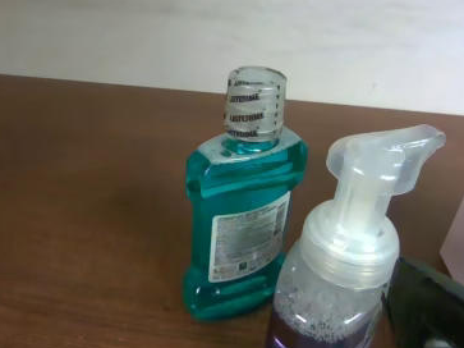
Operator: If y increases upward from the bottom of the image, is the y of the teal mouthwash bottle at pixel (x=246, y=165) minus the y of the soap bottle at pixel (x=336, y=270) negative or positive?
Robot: Positive
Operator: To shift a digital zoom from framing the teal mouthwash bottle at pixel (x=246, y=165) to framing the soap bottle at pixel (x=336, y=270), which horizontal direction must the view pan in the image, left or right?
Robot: Right
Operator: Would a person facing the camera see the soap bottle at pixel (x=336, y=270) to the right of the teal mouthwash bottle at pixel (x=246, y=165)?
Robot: No
